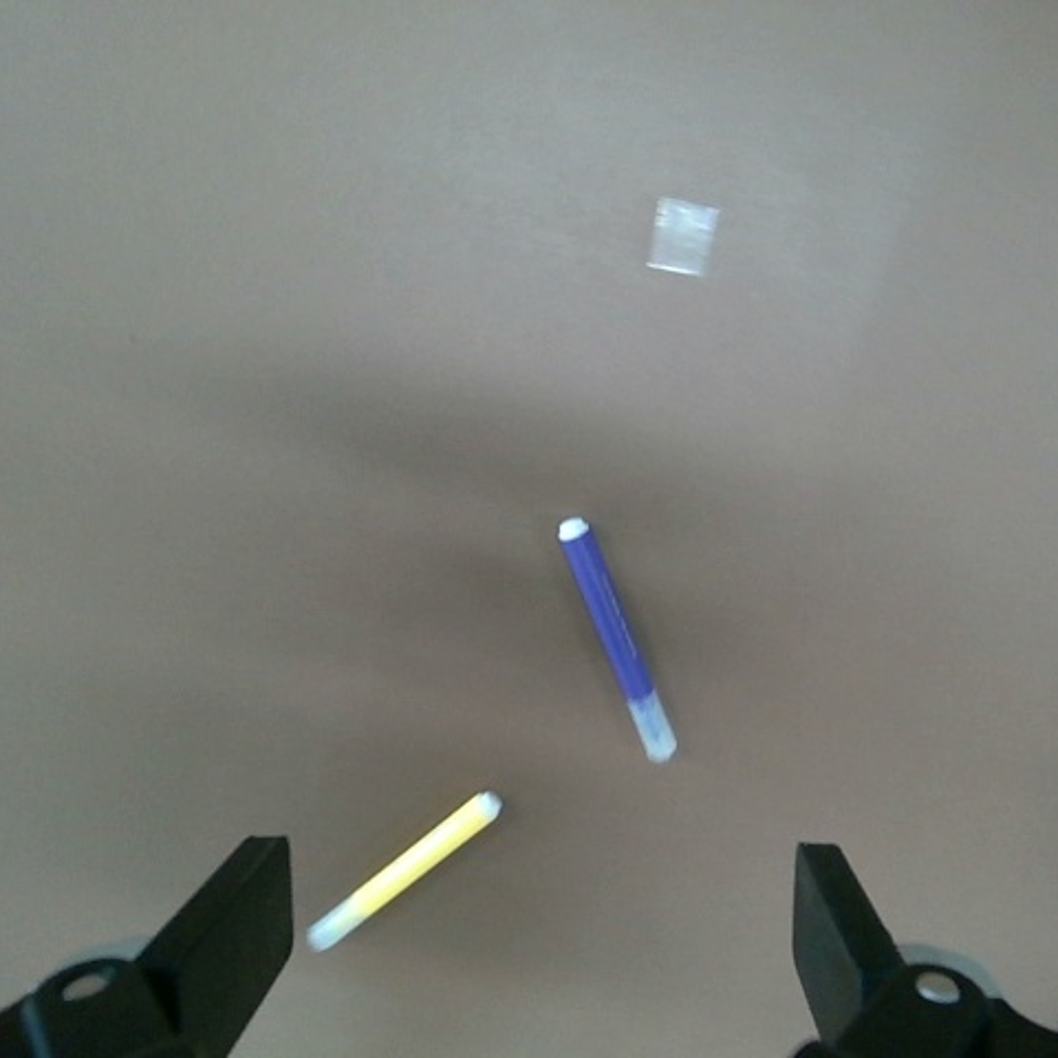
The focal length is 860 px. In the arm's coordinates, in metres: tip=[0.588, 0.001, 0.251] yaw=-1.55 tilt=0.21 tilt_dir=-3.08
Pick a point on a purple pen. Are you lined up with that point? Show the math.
Purple pen: pixel (576, 534)
Spot straight below the gripper: (572, 507)
Gap right in the picture ≈ 0.002 m
Gap up in the picture ≈ -0.011 m
Picture right, in the arm's axes = (cos(yaw), sin(yaw)) = (cos(-1.55), sin(-1.55)) = (0.021, -1.000)
Picture up, in the arm's axes = (-sin(yaw), cos(yaw)) = (1.000, 0.021)
Move = gap right × picture right + gap up × picture up = 0.002 × (0.021, -1.000) + (-0.011) × (1.000, 0.021) = (-0.011, -0.002) m
New position = tip + move = (0.588, 0.001) + (-0.011, -0.002) = (0.577, -0.001) m
Length of the move = √((-0.011)² + (-0.002)²) = 0.011 m
Lined up (within 0.02 m)? 0.011 < 0.02, so yes
